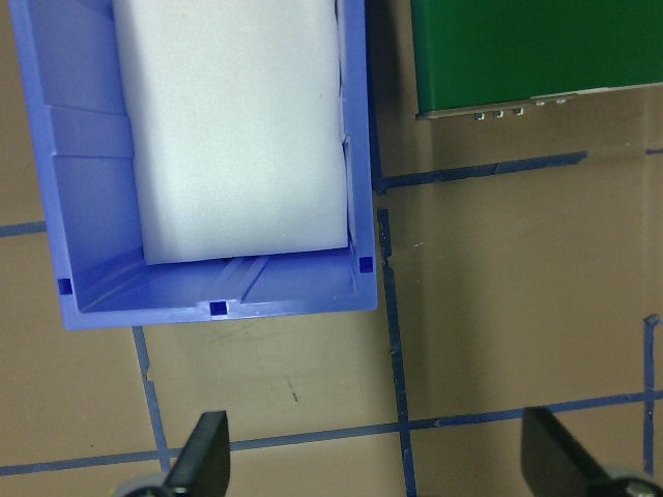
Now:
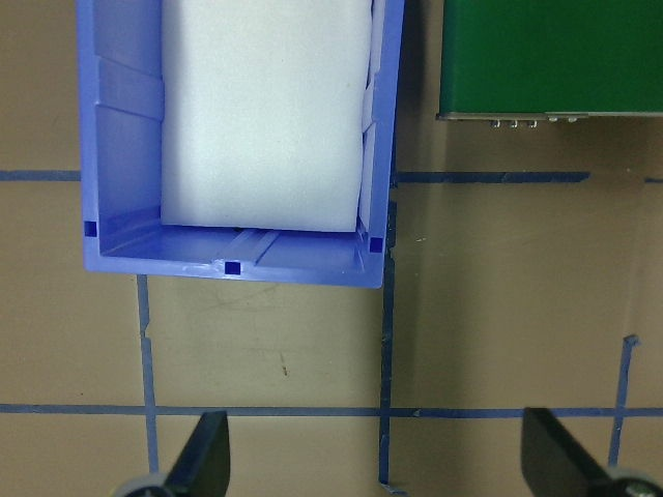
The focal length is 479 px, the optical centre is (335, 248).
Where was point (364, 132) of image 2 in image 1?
[343, 142]
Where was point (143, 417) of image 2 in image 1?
[157, 461]
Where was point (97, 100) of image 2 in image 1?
[54, 151]
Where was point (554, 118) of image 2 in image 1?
[541, 102]
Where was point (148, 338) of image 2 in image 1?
[150, 381]
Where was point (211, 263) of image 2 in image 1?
[195, 306]
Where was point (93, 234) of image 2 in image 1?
[69, 292]
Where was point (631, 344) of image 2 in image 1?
[652, 324]
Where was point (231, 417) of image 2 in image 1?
[246, 450]
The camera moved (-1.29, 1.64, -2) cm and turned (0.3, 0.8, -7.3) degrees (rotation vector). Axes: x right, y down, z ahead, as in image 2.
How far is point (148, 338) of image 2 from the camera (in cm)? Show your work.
Same point in image 1: (150, 381)
Lens distortion: small
Corrected for the turn = (150, 381) rotated by (-0.3, -0.8, 7.3) degrees = (126, 359)
Parallax in x = 126 - 148 = -22 px
Pixels from centre = 126 - 335 = -209 px
Depth = (focal length × move right - pixels from centre × move ahead) / parallax = (479 × (-1.29) - (-209) × (-2)) / (-22) = (-617.91 - 418) / (-22) = -1035.91 / (-22) = 47.1 cm
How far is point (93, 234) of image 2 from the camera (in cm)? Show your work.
Same point in image 1: (69, 292)
Lens distortion: small
Corrected for the turn = (69, 292) rotated by (-0.3, -0.8, 7.3) degrees = (56, 260)
Parallax in x = 56 - 93 = -37 px
Pixels from centre = 56 - 335 = -279 px
Depth = (focal length × move right - pixels from centre × move ahead) / parallax = (479 × (-1.29) - (-279) × (-2)) / (-37) = (-617.91 - 558) / (-37) = -1175.91 / (-37) = 31.8 cm
